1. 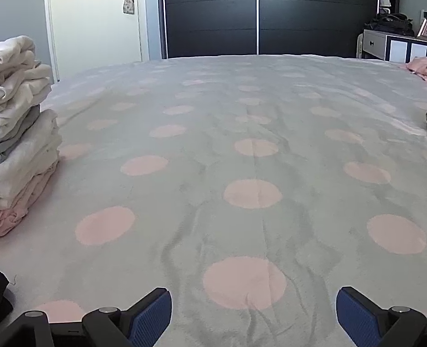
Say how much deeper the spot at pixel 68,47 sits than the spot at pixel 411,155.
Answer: 1872 millimeters
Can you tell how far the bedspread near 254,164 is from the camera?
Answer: 480 millimeters
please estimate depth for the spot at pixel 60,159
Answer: 547 millimeters
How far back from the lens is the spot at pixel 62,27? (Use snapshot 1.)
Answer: 2291 millimeters
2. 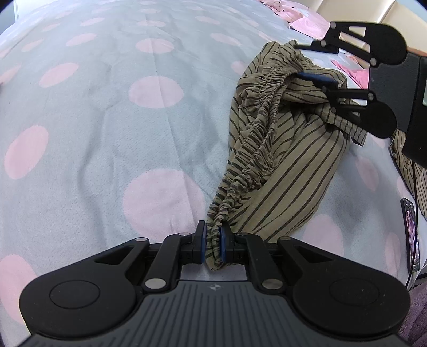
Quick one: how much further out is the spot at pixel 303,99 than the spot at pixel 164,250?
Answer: 112 millimeters
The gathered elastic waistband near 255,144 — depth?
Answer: 174 millimeters
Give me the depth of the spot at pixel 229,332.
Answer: 41 millimeters
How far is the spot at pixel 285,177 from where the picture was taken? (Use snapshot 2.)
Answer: 175 millimeters
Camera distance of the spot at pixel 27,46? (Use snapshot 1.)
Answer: 392 millimeters
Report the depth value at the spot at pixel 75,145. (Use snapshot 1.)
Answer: 597 millimeters
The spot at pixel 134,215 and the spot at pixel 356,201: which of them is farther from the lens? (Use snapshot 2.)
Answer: the spot at pixel 356,201
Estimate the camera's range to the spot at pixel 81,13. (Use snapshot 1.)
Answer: 2242 millimeters
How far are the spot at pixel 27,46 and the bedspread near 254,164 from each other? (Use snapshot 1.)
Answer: 371 millimeters
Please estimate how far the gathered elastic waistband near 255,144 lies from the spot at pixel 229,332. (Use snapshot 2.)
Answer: 156 millimeters
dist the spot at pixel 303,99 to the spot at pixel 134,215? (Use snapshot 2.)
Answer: 208 millimeters
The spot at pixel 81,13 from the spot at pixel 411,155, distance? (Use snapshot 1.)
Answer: 2522 millimeters
